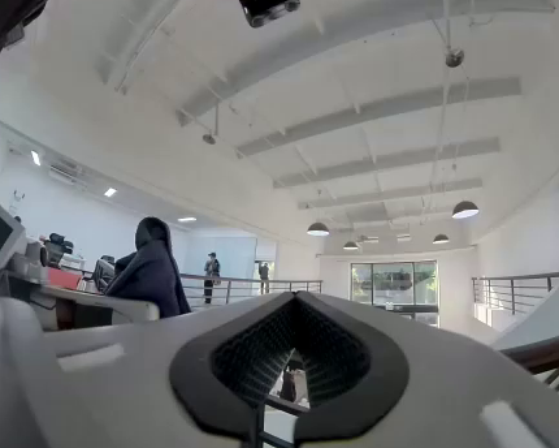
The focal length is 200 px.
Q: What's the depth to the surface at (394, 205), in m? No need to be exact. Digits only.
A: 4.2
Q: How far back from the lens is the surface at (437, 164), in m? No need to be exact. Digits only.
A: 2.6
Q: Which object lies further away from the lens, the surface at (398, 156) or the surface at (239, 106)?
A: surface at (398, 156)
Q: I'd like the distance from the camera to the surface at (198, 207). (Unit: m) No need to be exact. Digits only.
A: 2.8
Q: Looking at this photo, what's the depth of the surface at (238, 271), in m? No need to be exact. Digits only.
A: 4.9
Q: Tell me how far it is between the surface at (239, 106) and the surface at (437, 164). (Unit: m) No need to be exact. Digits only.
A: 3.3
